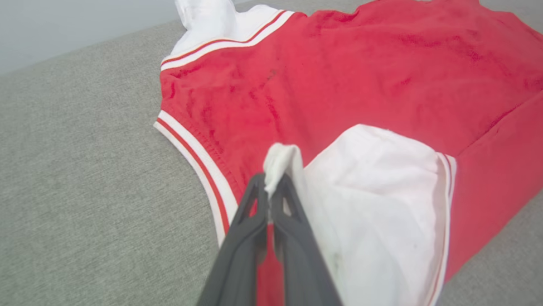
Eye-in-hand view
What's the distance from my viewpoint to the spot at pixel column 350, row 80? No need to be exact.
I'd estimate 25 cm.
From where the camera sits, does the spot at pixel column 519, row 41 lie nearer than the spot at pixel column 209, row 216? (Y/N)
N.
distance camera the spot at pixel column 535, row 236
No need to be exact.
Looks like 17 cm.
